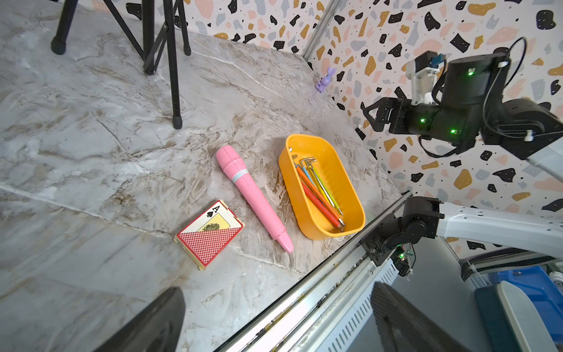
With respect to the fingers, the pink microphone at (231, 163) is located on the left.
Along the tool axis, the pink microphone sits beyond the tool tip by 28 centimeters.
